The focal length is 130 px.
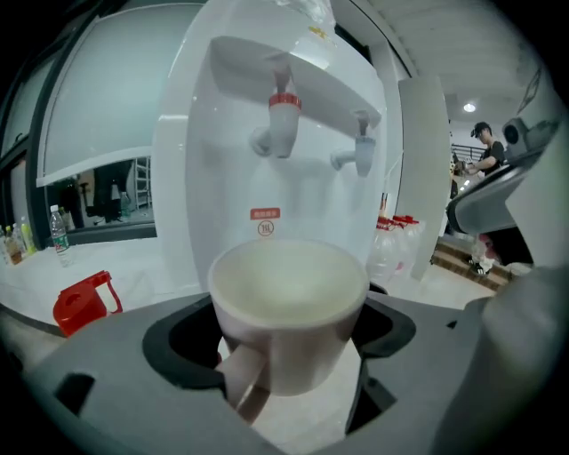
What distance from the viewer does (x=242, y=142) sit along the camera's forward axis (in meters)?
0.111

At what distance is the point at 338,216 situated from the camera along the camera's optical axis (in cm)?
20.0

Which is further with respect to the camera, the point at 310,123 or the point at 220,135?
the point at 310,123

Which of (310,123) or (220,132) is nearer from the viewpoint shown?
(220,132)

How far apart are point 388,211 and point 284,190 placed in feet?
3.899

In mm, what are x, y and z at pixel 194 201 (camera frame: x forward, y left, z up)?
(109, 83, 24)

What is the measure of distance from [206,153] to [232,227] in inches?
2.96

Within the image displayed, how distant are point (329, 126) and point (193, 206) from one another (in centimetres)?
18.7

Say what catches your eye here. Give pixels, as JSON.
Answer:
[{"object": "cup", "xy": [290, 298]}, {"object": "white water dispenser", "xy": [267, 178]}]

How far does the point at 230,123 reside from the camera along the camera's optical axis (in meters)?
0.099

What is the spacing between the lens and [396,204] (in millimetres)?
985

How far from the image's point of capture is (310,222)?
0.178 m

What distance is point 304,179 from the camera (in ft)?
0.512

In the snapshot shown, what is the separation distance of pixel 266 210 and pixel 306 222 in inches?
2.29

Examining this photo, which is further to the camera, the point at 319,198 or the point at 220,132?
the point at 319,198

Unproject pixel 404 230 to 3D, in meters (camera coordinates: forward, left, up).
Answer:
(0.592, -0.658, -0.017)

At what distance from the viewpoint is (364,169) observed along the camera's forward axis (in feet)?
0.459

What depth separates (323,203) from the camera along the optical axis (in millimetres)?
179
